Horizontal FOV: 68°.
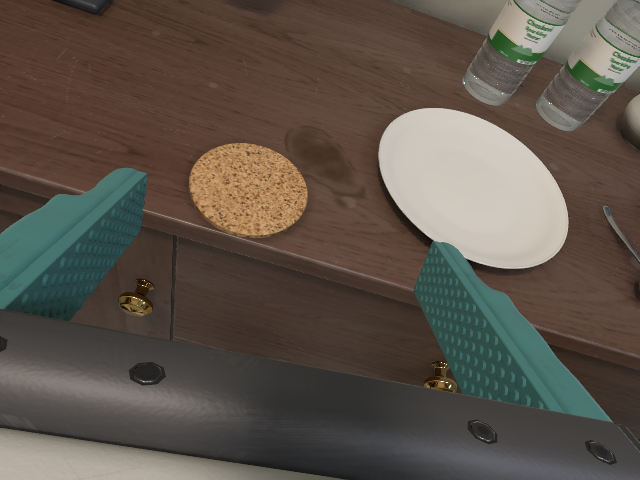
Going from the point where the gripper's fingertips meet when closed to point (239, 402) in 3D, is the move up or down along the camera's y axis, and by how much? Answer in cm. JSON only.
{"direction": "down", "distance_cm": 2.4}

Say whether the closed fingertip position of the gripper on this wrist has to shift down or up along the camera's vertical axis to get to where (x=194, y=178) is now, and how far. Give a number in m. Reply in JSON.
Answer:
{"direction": "up", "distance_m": 0.049}

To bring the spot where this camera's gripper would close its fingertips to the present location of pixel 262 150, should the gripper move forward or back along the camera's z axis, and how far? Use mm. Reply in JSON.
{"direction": "forward", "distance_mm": 241}

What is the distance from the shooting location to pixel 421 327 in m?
0.461

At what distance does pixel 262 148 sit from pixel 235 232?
0.096m

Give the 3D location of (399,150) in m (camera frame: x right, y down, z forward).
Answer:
(0.078, -0.088, 0.468)

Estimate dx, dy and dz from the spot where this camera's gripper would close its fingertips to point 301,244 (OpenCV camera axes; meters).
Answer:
(-0.003, 0.005, 0.202)

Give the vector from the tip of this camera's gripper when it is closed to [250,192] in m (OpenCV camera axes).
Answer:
(-0.046, -0.038, 0.210)

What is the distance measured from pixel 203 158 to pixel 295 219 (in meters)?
0.095

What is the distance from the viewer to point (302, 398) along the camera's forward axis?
0.069m

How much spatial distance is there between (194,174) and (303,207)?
3.69 inches

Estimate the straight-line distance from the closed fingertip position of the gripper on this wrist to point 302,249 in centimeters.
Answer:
19.9

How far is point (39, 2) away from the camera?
1.533 feet

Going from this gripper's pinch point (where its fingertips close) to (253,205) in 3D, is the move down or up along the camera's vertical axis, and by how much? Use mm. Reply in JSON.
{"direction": "up", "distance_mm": 27}

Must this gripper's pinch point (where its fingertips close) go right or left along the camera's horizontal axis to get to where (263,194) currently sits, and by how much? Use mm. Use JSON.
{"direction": "left", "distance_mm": 36}

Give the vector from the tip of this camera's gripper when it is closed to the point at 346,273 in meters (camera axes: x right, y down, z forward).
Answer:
(0.033, 0.029, 0.201)

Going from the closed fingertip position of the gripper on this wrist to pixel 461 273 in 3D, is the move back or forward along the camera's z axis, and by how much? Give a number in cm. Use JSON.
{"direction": "back", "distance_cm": 2.2}

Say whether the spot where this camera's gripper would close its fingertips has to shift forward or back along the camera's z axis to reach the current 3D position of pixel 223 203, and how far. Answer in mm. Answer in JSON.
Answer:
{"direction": "forward", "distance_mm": 197}

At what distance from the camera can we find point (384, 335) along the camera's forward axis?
1.596 feet

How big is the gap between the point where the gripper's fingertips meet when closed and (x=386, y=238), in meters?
0.240
